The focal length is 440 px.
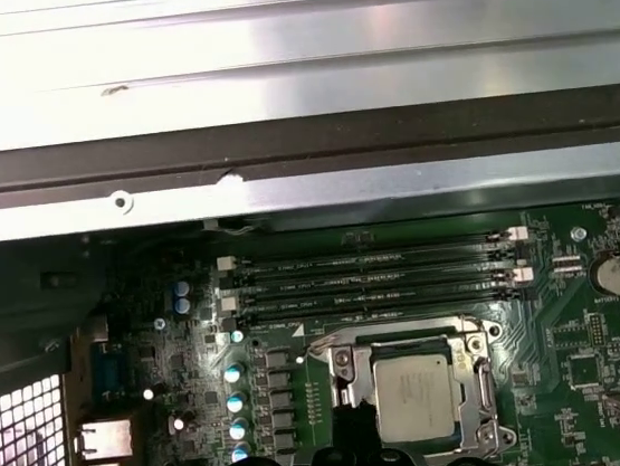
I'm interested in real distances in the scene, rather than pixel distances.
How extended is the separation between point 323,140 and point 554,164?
0.048 metres

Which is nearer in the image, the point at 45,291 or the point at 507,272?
the point at 45,291

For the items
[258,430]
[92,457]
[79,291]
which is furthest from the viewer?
[258,430]

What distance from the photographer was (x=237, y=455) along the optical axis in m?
0.227

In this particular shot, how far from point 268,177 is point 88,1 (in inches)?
10.49

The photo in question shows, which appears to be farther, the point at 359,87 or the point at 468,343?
the point at 359,87

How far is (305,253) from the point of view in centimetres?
23.7

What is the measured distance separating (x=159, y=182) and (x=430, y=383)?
18.2 centimetres

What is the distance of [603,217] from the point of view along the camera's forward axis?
9.25 inches

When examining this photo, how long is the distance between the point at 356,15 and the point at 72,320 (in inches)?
9.13

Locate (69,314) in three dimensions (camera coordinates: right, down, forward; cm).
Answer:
(-9.5, 3.2, 17.5)

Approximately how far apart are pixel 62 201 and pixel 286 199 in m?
0.047

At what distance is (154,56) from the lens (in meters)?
0.278

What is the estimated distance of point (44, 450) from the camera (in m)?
0.184

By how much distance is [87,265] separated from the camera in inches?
7.13

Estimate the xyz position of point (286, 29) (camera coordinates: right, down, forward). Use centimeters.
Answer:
(-1.4, -12.6, 27.5)

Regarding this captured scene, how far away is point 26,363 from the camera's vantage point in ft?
0.582

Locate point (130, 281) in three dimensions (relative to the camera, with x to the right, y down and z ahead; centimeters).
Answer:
(-9.7, 2.6, 24.0)

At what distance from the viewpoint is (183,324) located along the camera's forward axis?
9.34 inches

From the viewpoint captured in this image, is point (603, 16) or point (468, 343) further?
point (603, 16)

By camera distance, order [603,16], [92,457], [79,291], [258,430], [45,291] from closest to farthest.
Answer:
[45,291]
[79,291]
[92,457]
[258,430]
[603,16]

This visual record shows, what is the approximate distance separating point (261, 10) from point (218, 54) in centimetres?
3.9

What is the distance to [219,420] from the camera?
232 mm
